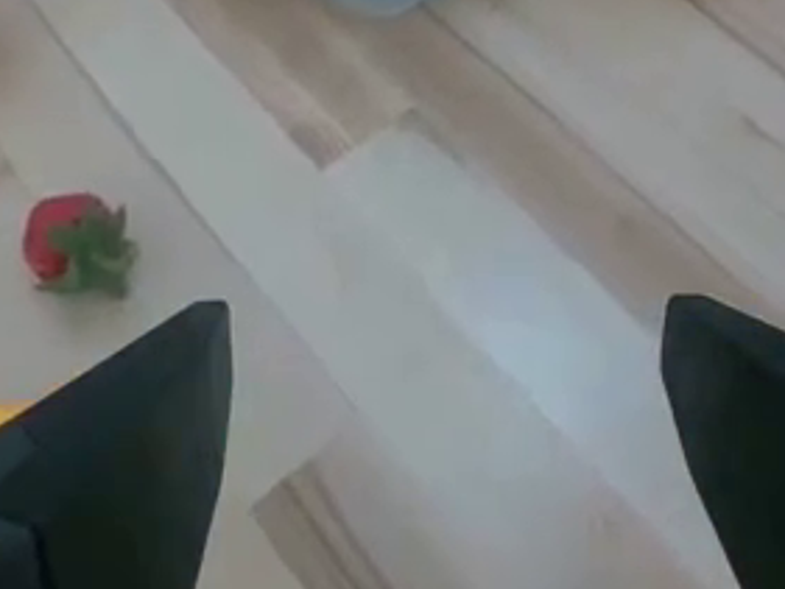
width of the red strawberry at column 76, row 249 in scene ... 0.036 meters
